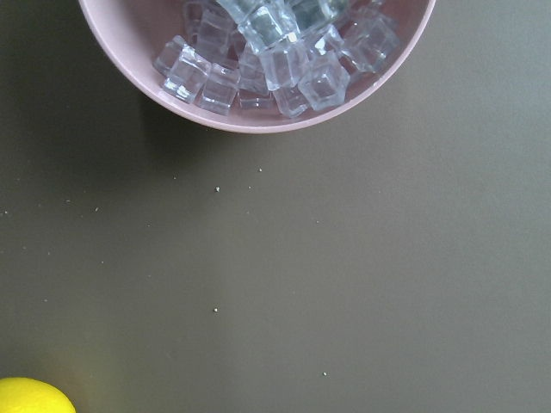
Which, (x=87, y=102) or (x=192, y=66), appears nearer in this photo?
(x=192, y=66)

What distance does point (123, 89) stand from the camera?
313 mm

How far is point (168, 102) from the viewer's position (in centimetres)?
22.0

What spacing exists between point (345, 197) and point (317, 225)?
33 mm

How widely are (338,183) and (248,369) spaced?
174mm

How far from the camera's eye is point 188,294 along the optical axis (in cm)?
32.9

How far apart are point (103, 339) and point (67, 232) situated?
0.308ft

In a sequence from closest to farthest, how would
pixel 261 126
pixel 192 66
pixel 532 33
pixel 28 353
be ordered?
pixel 261 126 → pixel 192 66 → pixel 532 33 → pixel 28 353

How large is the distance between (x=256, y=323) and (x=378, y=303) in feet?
0.34

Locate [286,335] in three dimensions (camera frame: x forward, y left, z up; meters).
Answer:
(0.333, -0.008, -0.110)

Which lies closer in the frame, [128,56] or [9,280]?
[128,56]

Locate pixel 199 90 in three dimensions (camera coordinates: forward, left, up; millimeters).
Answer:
(250, 49, 72)

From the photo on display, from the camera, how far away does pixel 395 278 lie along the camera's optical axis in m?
0.33

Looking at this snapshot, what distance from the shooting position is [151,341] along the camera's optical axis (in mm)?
333

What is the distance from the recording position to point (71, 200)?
1.055 ft

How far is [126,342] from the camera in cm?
33.3

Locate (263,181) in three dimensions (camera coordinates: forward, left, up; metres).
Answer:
(0.321, 0.011, 0.019)

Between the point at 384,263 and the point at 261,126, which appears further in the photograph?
the point at 384,263

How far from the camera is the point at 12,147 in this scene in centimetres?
31.7

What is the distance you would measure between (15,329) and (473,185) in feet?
1.30

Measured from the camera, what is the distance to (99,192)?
321 millimetres

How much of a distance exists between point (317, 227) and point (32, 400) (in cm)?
25.5

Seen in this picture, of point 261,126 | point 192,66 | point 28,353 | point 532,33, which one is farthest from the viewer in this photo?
point 28,353
